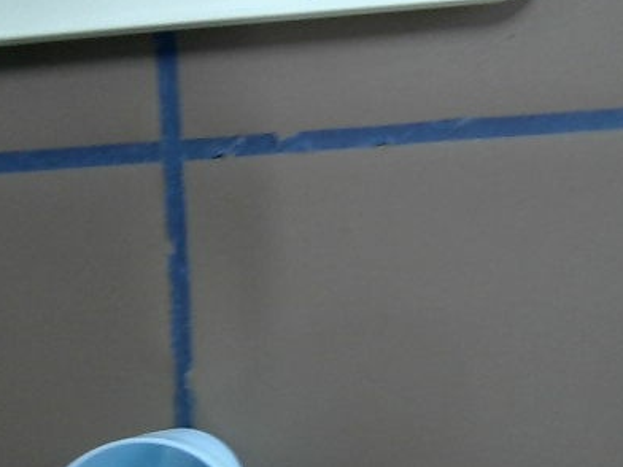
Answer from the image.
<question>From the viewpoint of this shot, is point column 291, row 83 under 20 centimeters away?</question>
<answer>No</answer>
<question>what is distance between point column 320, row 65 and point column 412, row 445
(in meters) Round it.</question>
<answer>0.18 meters</answer>
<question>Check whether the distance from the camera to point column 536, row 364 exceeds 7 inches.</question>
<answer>Yes</answer>
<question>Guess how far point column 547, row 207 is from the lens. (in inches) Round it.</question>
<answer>13 inches</answer>
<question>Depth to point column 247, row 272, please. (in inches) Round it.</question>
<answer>13 inches</answer>
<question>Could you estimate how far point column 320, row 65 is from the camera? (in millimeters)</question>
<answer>345 millimeters</answer>
